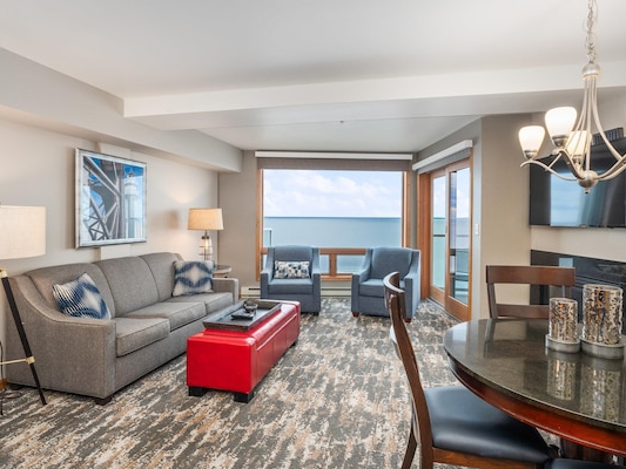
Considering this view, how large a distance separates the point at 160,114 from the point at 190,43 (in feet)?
3.97

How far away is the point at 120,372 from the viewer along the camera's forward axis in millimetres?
2729

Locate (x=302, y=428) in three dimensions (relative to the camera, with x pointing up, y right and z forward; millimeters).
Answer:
(-1203, -63, 2296)

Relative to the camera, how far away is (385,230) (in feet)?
21.7

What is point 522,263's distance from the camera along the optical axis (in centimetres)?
399

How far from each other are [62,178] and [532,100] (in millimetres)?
4041

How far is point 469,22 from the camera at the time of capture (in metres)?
2.11

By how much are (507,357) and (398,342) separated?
44 cm

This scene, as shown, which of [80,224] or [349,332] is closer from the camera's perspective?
[80,224]

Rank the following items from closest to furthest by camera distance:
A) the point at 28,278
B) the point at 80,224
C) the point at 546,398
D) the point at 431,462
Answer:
the point at 546,398
the point at 431,462
the point at 28,278
the point at 80,224

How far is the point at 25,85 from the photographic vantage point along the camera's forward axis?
2.68 metres

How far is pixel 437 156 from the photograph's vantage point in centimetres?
510

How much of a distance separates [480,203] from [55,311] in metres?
4.05

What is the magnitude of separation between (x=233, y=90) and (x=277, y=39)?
1070 mm

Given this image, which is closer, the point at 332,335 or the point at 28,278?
the point at 28,278

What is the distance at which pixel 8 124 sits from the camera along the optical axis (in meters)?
2.94

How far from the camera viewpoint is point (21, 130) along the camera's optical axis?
303 centimetres

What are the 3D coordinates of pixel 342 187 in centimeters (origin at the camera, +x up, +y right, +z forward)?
(87, 55, 686)

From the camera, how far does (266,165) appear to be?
20.4 ft

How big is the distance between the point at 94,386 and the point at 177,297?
64.2 inches

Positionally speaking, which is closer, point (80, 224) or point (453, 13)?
point (453, 13)

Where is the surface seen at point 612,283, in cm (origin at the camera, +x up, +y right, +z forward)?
(-38, 235, 286)

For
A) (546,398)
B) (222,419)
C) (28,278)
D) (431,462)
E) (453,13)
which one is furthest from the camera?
(28,278)
